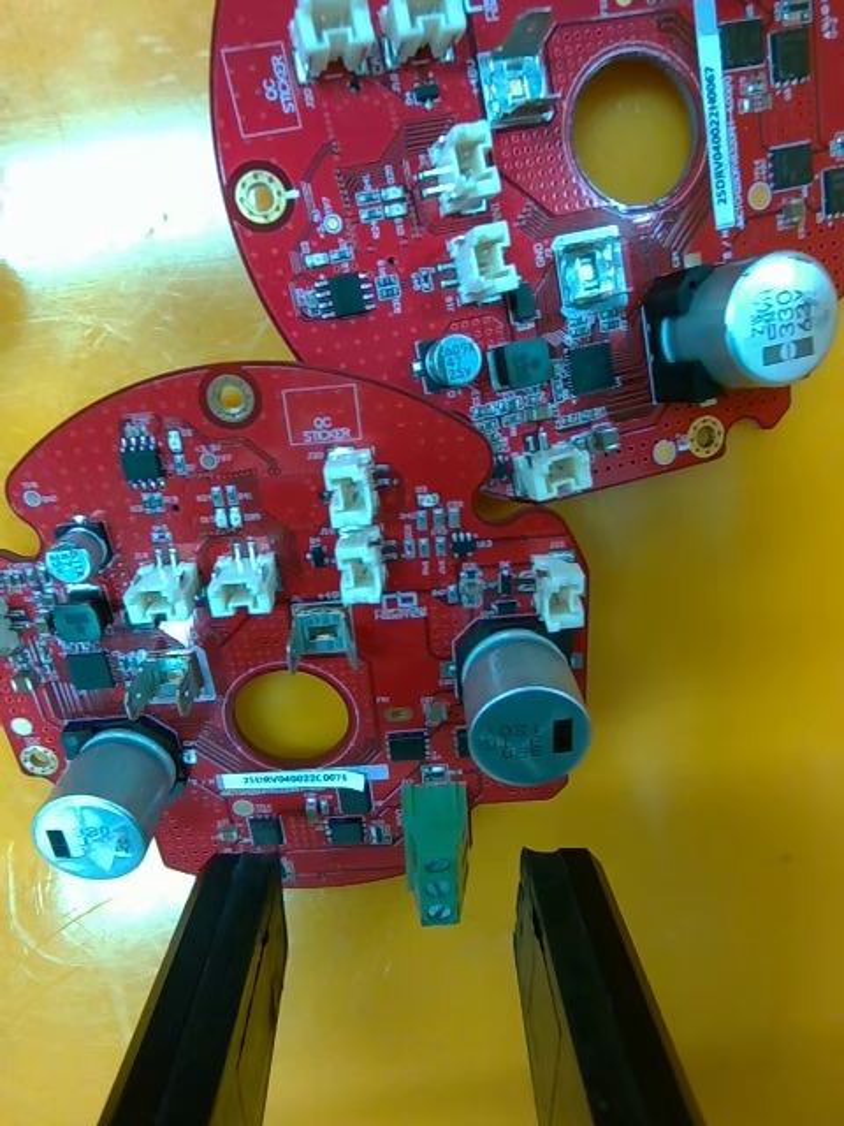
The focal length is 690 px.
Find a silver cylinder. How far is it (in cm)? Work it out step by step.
Position in the image: (523, 709)
Opposite edges: (517, 631), (535, 784)
Apparent size = √((535 − 517)² + (784 − 631)²) = 154 px
Actual size ≈ 2.1 cm
Distance = focal length × actual size / apparent size = 690 × 2.1 / 154 = 9.4 cm
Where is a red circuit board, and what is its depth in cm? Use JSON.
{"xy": [426, 470], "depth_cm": 9.5}
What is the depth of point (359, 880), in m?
0.12
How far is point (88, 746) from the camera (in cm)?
10.6
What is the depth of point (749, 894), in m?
0.13
